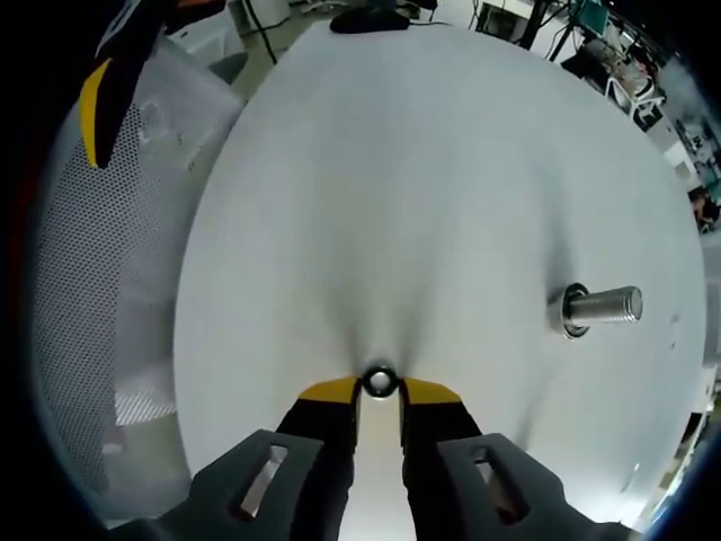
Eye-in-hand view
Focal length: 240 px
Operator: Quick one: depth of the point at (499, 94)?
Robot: 169 millimeters
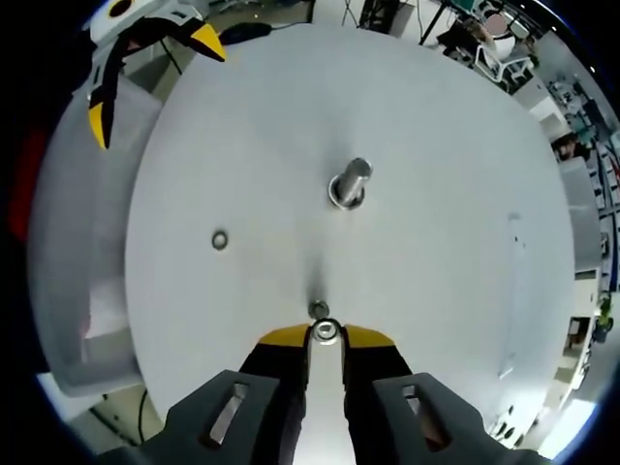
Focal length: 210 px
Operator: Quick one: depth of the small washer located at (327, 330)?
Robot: 121 millimeters
